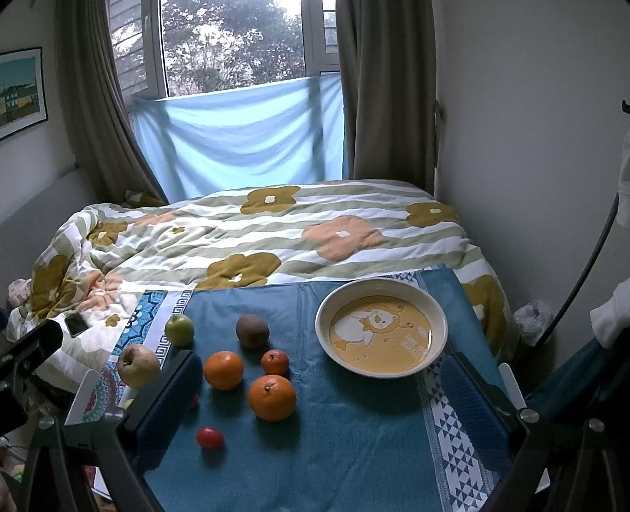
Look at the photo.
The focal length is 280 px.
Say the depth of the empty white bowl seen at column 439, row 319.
Roughly 39.7 centimetres
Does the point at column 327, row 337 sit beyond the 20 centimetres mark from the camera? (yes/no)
Yes
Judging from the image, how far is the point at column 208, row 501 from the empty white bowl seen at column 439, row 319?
Roughly 40.9 centimetres
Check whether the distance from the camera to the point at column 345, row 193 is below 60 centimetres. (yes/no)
No
